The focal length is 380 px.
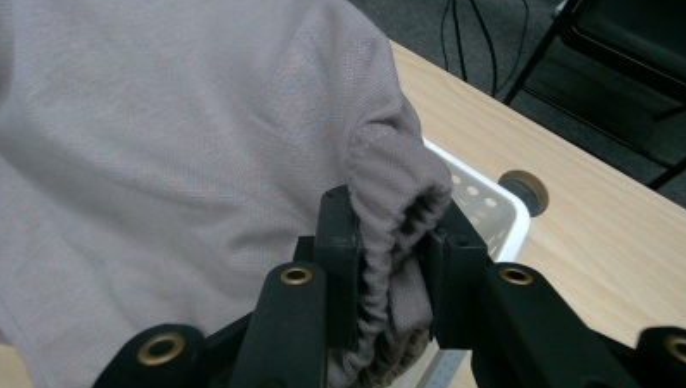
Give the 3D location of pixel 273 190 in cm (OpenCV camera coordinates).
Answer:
(-2.5, -0.1, 13.3)

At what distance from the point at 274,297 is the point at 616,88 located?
156.0cm

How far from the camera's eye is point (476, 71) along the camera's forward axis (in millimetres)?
1251

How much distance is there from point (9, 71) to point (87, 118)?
3.4 centimetres

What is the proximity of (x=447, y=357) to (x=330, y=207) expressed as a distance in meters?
0.160

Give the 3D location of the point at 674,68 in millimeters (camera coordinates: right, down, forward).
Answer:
(664, -252, 731)

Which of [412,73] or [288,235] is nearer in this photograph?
[288,235]

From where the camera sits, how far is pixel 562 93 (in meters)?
1.224

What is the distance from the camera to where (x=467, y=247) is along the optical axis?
0.072 metres

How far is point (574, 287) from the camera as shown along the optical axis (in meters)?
0.313

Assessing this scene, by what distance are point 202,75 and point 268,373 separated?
129 mm

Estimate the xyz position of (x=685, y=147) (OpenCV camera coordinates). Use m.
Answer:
(1.086, -0.148, 1.161)

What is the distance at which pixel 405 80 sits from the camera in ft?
1.312

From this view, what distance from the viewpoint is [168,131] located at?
5.65 inches

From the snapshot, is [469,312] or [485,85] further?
[485,85]

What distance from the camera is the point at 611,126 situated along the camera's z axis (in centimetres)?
117.8

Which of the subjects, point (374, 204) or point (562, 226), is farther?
point (562, 226)

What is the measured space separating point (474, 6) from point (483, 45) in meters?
0.191

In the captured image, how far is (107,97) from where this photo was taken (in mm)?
149

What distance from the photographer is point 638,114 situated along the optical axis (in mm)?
1205

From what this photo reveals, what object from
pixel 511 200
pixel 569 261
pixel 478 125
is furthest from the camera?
pixel 478 125

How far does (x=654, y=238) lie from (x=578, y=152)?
102mm

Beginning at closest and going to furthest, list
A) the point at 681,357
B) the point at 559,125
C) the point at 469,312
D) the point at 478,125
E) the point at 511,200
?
the point at 681,357, the point at 469,312, the point at 511,200, the point at 478,125, the point at 559,125
